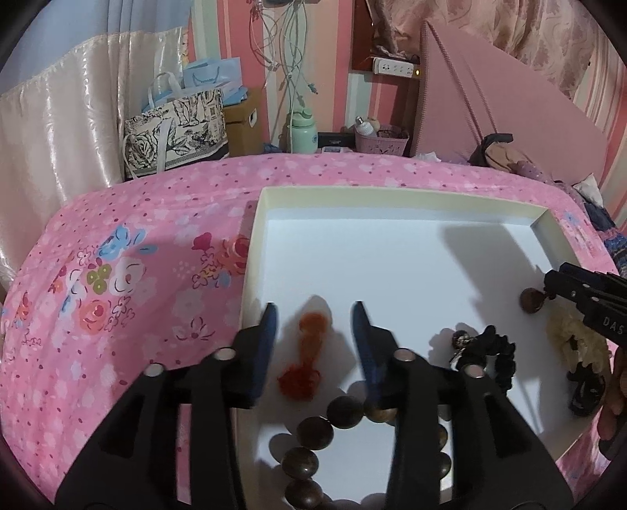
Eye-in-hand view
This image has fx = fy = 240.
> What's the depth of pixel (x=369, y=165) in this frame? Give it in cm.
24.3 centimeters
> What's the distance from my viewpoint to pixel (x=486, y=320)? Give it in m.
0.143 meters
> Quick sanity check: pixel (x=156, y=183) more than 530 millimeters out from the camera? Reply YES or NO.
NO
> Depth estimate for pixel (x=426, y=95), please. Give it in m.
0.609 meters
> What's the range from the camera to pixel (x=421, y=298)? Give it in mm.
155 millimeters
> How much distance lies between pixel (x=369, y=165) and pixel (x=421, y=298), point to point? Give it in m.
0.152 meters
